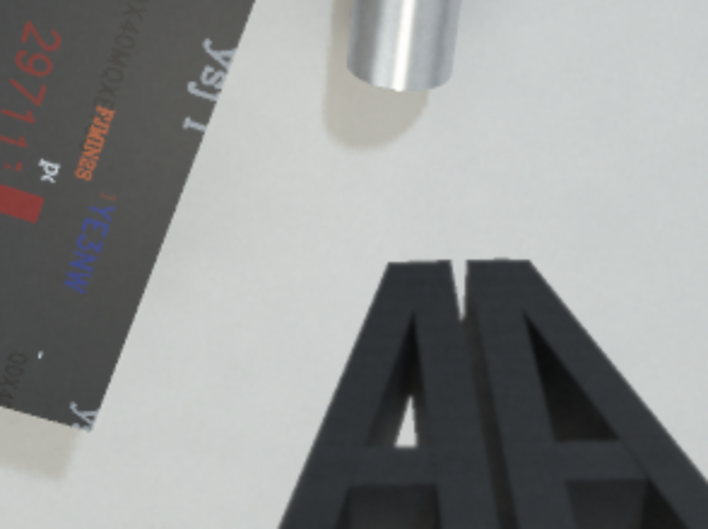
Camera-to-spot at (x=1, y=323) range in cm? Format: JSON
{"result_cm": 18.0}
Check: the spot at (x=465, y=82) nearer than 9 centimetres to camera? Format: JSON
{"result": false}
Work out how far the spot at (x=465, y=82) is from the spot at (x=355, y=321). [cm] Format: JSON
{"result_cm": 4.3}
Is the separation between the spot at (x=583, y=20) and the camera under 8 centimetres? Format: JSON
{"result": false}
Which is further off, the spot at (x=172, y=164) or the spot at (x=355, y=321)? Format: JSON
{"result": "spot at (x=355, y=321)"}
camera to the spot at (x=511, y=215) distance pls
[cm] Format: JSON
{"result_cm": 20.5}
